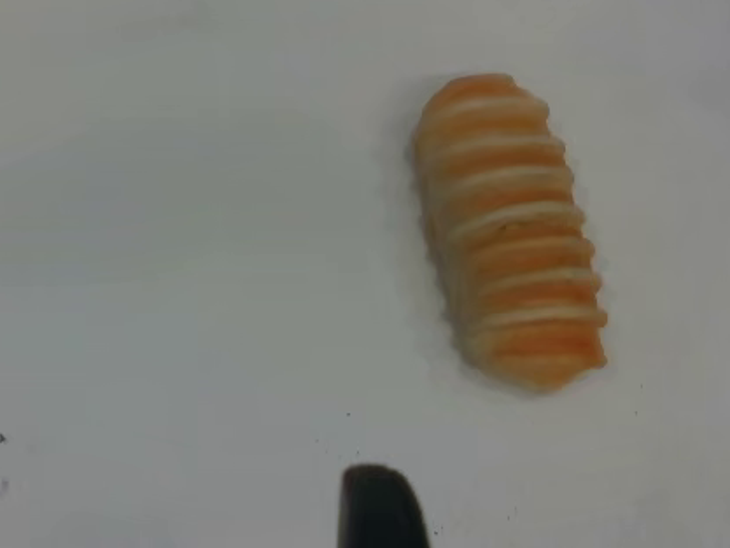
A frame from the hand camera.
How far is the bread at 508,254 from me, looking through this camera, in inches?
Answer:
The z-distance from the camera to the bread at 508,254 is 17.8 inches.
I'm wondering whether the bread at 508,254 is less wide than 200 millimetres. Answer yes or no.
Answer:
yes
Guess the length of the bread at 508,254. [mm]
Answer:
Physically, the bread at 508,254 is about 148 millimetres in length.
